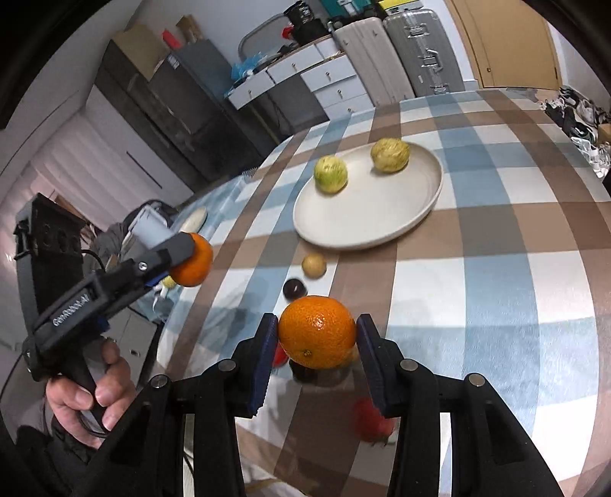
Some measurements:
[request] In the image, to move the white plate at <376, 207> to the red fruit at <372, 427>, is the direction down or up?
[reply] Down.
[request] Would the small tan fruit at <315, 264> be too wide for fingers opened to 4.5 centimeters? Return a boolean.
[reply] False
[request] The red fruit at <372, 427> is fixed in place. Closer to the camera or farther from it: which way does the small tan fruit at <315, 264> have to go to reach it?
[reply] Closer.
